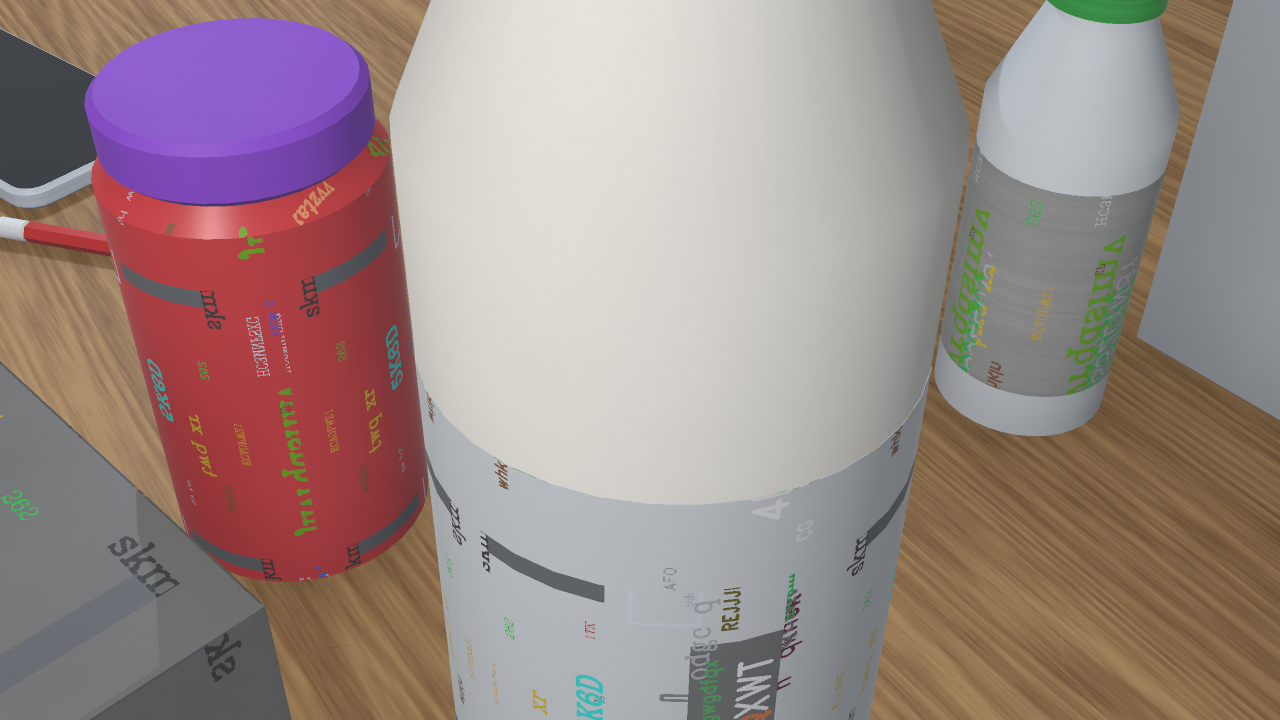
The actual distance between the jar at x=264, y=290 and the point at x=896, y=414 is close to 164mm.
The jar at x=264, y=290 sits 309mm from the camera.
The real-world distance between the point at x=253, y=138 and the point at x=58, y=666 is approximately 108mm.
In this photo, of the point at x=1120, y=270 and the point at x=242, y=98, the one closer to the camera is the point at x=242, y=98.
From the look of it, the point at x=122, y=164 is 298mm from the camera.
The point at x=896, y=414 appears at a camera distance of 194mm.
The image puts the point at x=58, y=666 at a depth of 263mm.
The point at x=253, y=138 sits 292mm from the camera.
